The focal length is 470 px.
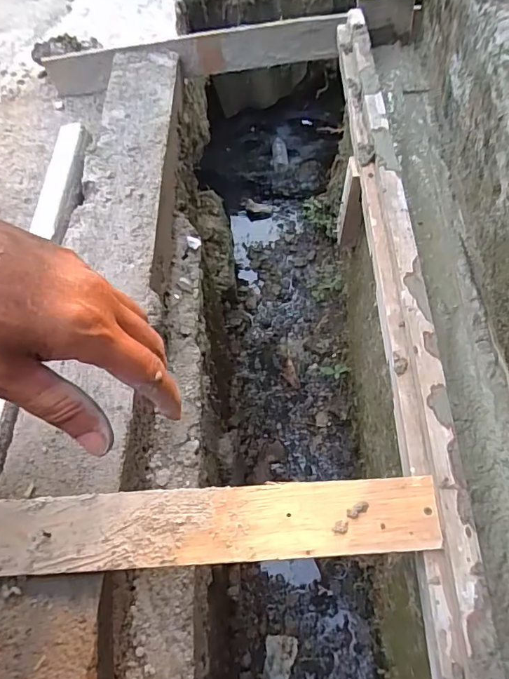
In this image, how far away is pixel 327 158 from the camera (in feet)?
5.338

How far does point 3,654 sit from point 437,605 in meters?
0.416

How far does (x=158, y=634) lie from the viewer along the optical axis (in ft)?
1.733

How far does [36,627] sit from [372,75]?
92.3 cm

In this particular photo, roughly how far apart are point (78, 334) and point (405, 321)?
43.0 centimetres

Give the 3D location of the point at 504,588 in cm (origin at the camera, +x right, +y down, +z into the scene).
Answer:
(24.3, 24.1, 42.3)

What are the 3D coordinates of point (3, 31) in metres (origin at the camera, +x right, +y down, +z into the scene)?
(-0.558, -0.687, 1.187)

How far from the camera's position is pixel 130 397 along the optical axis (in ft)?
1.955

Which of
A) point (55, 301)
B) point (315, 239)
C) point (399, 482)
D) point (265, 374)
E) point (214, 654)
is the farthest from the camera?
point (315, 239)

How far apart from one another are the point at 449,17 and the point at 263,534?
84.5 cm

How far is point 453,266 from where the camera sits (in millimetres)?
649

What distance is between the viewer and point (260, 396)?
1159 millimetres

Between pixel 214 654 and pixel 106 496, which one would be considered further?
pixel 214 654

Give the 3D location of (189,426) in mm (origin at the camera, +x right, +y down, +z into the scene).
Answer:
(-89, 124, 665)

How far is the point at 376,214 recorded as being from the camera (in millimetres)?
679

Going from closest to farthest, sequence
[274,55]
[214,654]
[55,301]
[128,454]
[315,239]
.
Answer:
[55,301] → [128,454] → [214,654] → [274,55] → [315,239]

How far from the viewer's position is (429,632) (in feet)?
1.357

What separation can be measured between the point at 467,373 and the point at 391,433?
219 mm

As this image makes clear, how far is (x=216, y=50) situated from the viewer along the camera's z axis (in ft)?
3.261

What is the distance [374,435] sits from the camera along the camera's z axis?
0.844m

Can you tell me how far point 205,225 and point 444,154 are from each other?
0.574 meters

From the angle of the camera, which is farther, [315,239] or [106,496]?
[315,239]

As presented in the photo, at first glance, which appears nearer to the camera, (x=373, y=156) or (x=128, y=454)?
(x=128, y=454)
